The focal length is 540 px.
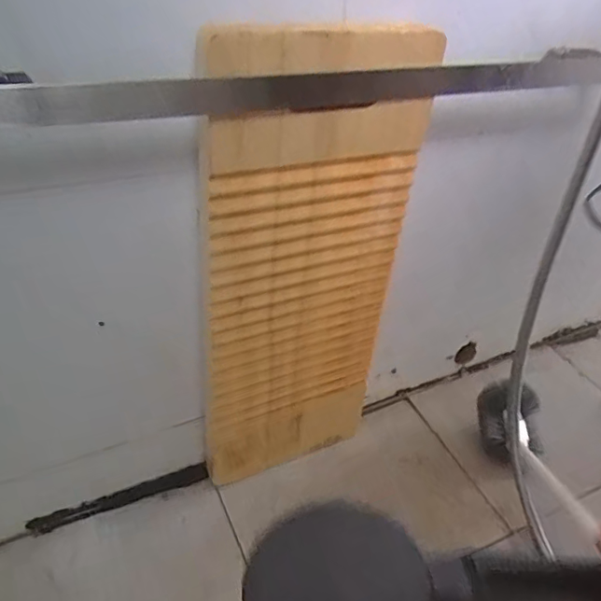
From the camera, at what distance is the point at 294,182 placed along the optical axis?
1.449 feet

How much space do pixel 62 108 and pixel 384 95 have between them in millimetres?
241

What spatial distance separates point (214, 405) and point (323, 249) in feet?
0.659

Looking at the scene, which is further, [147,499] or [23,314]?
[147,499]

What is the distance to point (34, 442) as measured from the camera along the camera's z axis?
1.716 feet

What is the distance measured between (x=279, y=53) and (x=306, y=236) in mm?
162

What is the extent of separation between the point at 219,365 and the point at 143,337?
7.8 centimetres

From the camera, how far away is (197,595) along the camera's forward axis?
544 millimetres

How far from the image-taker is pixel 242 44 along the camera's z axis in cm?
35.2

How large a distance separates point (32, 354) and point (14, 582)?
0.252 metres

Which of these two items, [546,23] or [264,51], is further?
[546,23]

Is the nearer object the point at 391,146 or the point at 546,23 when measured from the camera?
the point at 391,146

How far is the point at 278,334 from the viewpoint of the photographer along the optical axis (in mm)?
542

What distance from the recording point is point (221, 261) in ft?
1.493

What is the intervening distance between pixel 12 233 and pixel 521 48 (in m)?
0.496

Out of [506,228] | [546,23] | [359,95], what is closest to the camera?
[359,95]

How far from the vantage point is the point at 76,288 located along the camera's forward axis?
0.448m

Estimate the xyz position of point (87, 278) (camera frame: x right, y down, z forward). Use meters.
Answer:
(-0.177, -0.018, 0.445)

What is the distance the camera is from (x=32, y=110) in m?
0.314

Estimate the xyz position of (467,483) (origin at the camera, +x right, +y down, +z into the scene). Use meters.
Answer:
(0.218, 0.240, 0.700)

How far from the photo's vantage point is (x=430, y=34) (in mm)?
420

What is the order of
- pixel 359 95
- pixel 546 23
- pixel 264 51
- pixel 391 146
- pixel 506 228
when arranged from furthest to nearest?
1. pixel 506 228
2. pixel 546 23
3. pixel 391 146
4. pixel 359 95
5. pixel 264 51

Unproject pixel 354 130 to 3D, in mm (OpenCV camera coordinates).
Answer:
(44, -139, 436)
